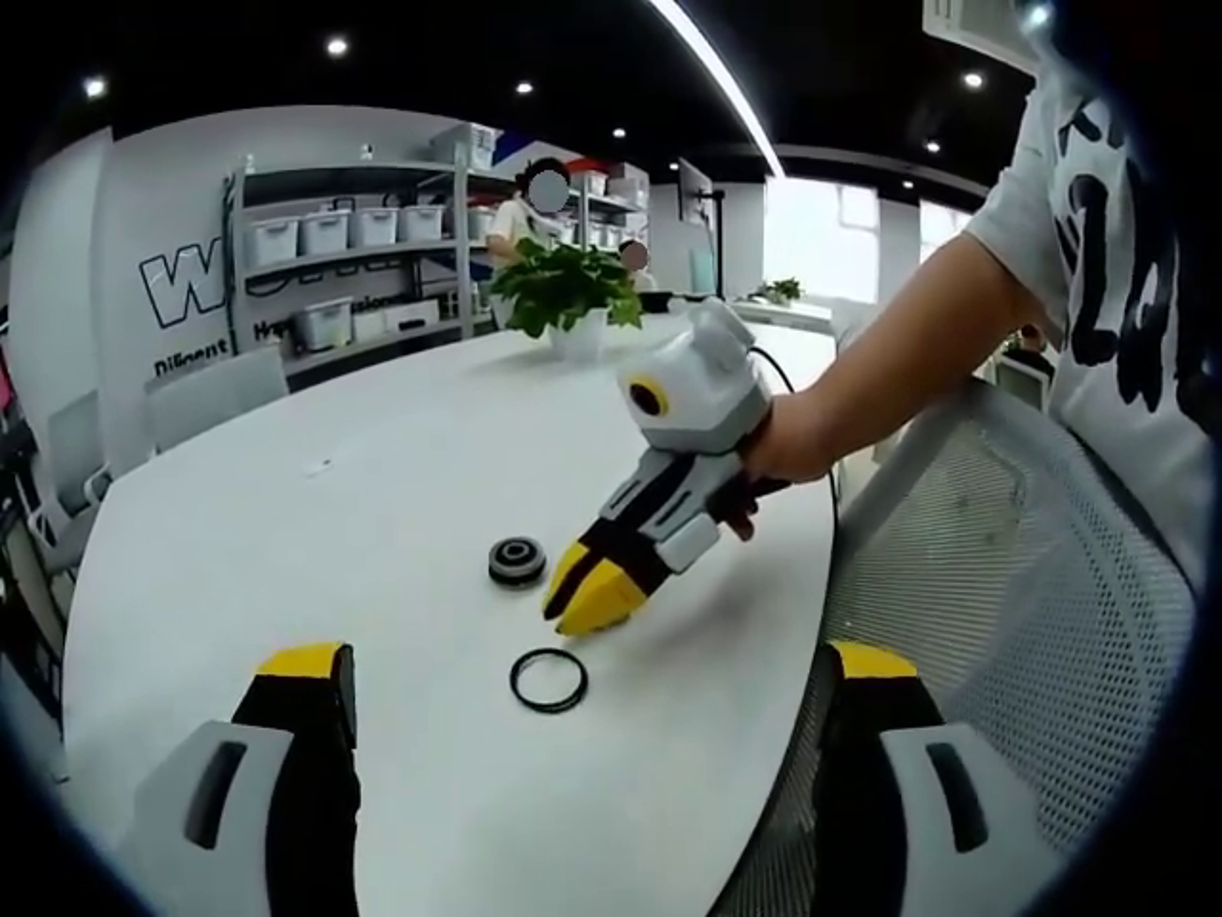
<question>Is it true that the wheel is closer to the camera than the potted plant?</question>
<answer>yes</answer>
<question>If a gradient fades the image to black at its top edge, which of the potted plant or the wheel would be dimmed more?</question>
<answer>the potted plant</answer>
